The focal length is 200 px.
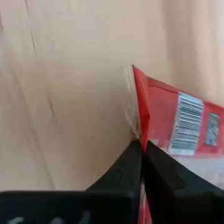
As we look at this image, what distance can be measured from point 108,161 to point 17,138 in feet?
0.216

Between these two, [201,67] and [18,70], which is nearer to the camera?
[18,70]

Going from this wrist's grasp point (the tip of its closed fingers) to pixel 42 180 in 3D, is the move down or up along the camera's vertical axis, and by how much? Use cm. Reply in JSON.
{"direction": "down", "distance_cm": 2.8}

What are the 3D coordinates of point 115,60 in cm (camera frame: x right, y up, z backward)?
(0.3, 3.7, -14.7)

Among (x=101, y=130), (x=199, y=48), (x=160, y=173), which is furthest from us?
(x=199, y=48)

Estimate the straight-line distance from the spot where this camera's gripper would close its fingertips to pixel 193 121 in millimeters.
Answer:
66

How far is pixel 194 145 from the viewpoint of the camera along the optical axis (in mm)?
160

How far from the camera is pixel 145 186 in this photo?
0.090 metres

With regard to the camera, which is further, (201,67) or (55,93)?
(201,67)

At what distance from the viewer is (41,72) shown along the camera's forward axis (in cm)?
13.2

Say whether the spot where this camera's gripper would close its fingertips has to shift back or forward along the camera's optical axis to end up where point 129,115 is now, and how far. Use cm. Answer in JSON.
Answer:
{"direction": "forward", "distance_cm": 4.8}

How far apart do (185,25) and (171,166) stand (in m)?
0.134

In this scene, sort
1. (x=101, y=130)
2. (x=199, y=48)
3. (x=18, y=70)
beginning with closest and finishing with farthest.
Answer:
(x=18, y=70) < (x=101, y=130) < (x=199, y=48)

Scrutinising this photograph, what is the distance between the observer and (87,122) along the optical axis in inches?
5.76

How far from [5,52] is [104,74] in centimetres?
6.3

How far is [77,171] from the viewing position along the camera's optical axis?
0.486ft

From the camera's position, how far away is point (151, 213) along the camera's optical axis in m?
0.083

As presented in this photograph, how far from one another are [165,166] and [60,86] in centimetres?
9.2

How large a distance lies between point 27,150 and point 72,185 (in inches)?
1.61

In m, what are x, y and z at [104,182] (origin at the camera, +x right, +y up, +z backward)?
(-0.002, -0.022, -0.063)

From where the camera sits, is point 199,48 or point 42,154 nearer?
point 42,154

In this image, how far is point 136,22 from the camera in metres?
0.148

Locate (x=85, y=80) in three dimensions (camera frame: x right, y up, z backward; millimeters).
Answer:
(-18, 22, -142)

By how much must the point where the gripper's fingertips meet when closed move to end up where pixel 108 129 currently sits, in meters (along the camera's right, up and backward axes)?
(-0.020, 0.006, -0.044)

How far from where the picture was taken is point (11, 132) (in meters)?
0.131

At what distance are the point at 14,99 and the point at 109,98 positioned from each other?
0.204 feet

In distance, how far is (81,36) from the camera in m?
0.137
